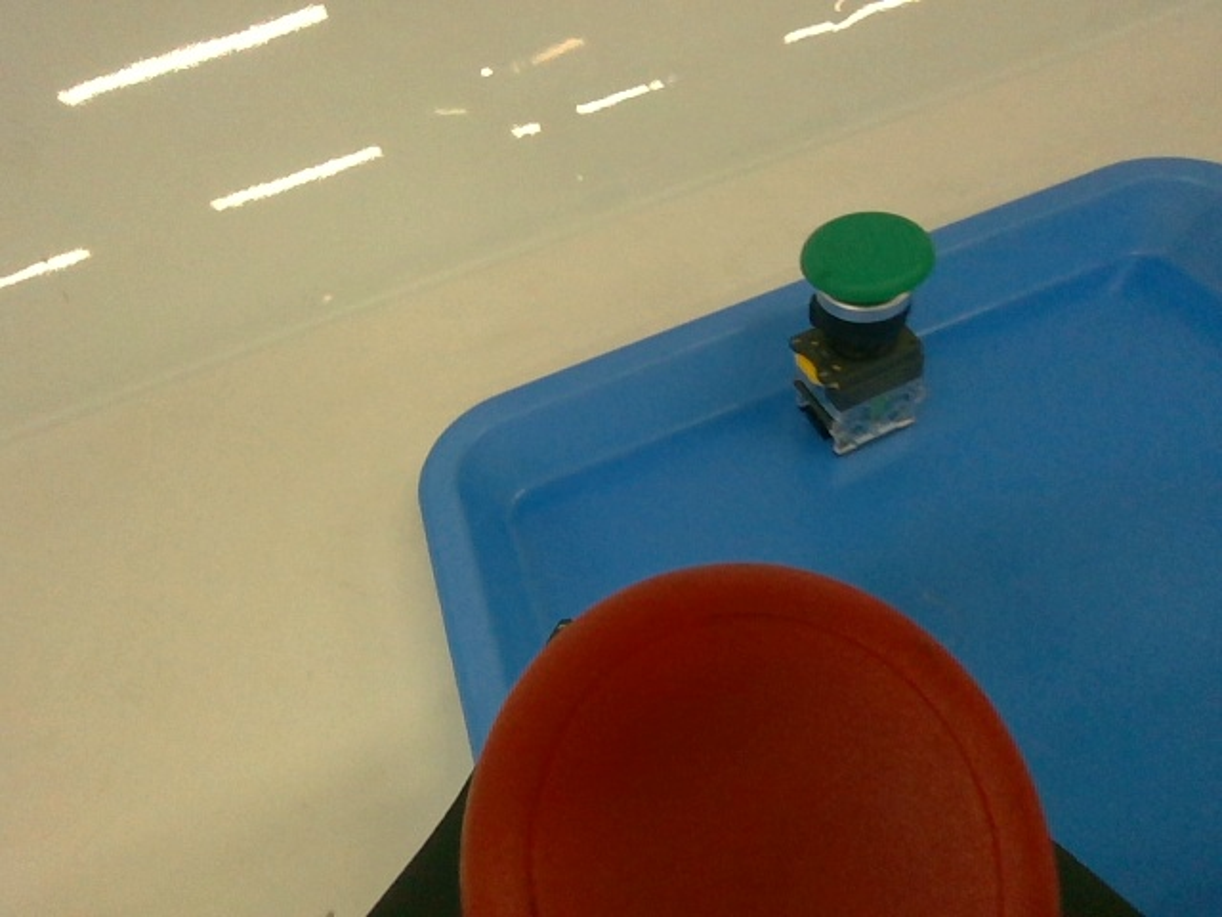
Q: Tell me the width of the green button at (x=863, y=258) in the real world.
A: ~38 mm
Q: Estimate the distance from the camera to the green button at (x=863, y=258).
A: ~224 mm
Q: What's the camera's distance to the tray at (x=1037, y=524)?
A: ~245 mm
